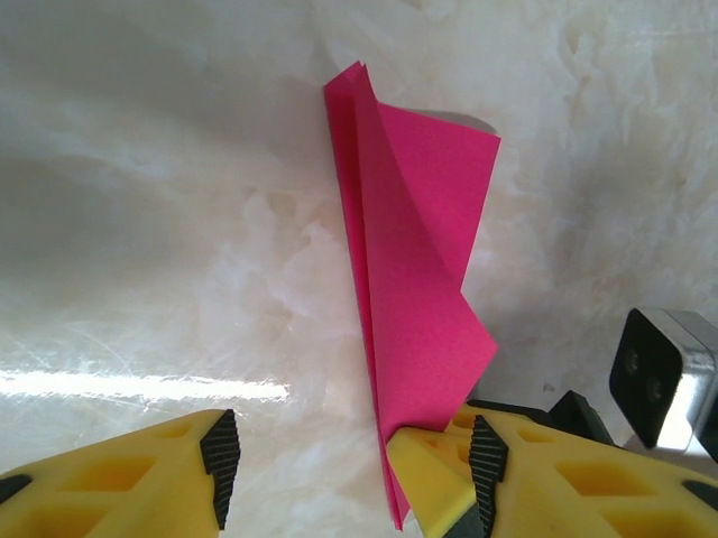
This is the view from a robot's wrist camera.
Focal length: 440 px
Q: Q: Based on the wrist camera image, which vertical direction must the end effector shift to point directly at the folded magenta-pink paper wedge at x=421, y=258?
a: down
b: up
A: b
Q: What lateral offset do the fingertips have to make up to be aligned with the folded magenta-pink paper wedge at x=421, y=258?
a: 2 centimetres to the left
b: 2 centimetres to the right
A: b
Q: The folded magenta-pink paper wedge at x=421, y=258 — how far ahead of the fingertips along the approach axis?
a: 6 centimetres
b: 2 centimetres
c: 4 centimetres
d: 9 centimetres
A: a
